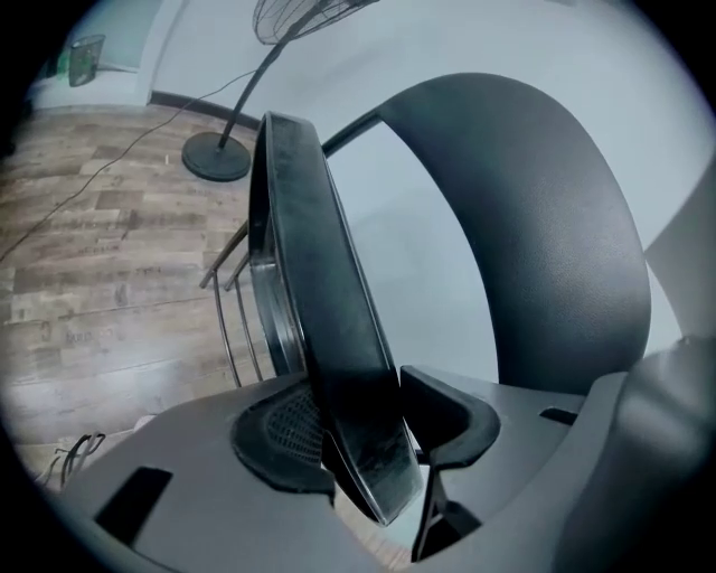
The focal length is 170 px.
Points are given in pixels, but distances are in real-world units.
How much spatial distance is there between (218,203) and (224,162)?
255mm

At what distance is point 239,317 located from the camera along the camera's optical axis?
61.0 cm

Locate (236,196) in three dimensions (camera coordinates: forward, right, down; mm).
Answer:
(709, -661, -469)

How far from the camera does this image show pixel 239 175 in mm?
713

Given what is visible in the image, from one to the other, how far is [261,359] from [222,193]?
0.83m

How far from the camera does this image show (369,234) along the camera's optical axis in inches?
17.72

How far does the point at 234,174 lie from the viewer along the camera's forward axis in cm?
68.1

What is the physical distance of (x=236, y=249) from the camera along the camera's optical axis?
2.190 feet

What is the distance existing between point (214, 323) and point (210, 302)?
0.09 meters

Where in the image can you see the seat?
(324, 292)

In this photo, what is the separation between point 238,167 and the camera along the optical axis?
0.70 meters

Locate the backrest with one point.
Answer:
(537, 224)

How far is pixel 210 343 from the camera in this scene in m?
0.49

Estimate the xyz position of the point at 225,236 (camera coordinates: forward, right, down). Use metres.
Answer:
(0.636, -0.627, -0.224)

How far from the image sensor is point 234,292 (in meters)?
0.62
